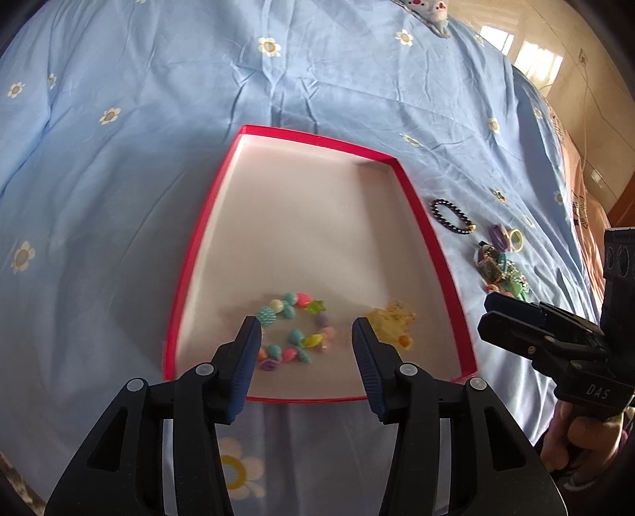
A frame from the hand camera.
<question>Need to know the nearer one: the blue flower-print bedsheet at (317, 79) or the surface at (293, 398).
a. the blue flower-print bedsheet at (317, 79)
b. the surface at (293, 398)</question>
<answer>b. the surface at (293, 398)</answer>
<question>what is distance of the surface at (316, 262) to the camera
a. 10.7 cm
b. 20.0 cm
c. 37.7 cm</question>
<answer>b. 20.0 cm</answer>
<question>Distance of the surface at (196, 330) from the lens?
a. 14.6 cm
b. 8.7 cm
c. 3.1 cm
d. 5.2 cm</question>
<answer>a. 14.6 cm</answer>
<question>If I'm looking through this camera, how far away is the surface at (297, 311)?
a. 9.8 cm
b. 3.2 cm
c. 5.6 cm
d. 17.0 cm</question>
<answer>d. 17.0 cm</answer>
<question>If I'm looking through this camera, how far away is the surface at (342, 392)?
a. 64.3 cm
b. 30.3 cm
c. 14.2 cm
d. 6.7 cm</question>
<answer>c. 14.2 cm</answer>
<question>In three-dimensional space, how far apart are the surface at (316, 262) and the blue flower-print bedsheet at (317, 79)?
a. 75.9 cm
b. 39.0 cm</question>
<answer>b. 39.0 cm</answer>
